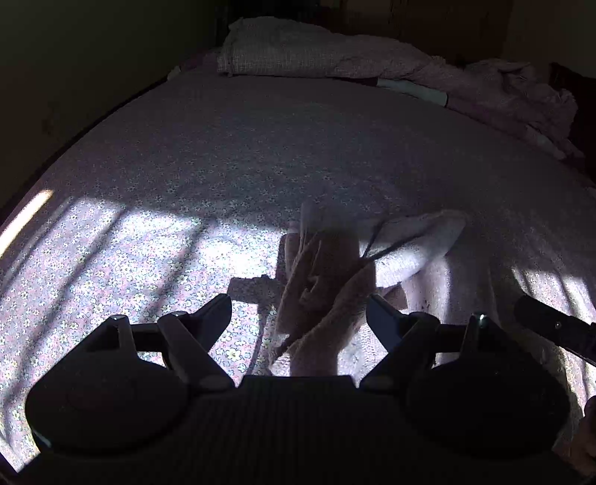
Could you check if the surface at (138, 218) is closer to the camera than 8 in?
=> no
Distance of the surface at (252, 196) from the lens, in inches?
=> 14.1 in
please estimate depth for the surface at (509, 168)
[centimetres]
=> 56.6 cm
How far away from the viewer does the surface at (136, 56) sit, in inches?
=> 58.2 in
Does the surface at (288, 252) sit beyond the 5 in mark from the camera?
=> yes
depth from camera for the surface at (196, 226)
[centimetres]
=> 31.4 cm
